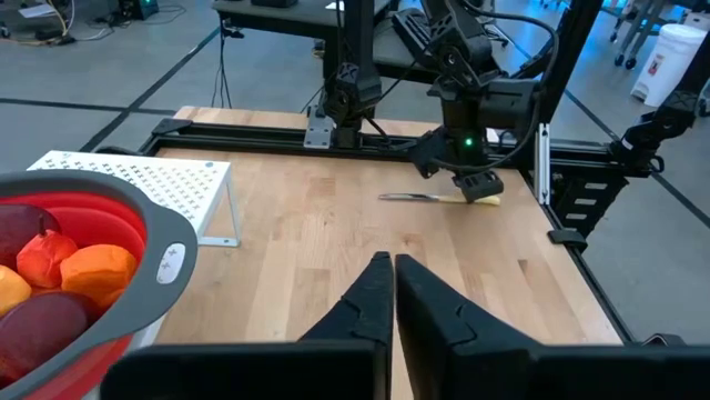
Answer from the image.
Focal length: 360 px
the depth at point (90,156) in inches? 17.0 inches
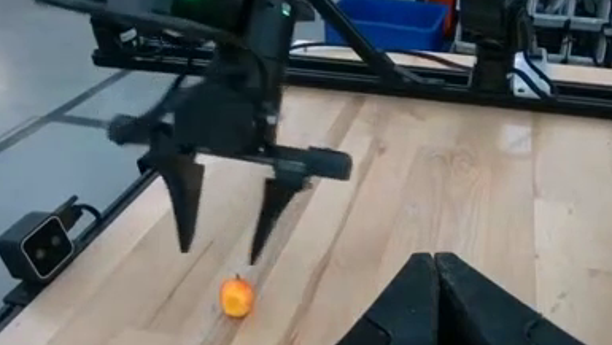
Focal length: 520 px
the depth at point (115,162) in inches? 92.5 inches
